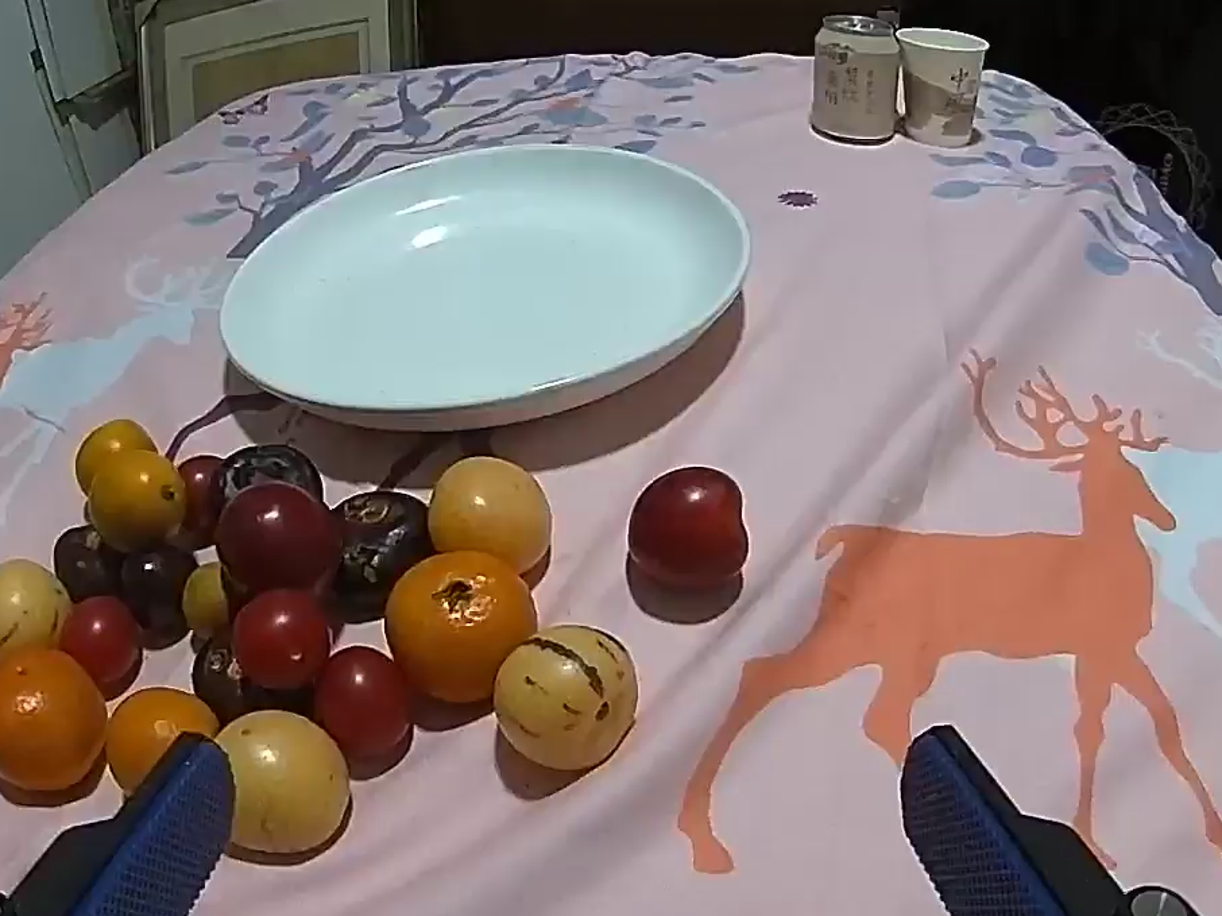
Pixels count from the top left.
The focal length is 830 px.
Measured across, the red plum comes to 3.7 cm.
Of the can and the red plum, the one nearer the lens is the red plum.
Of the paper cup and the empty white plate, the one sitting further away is the paper cup.
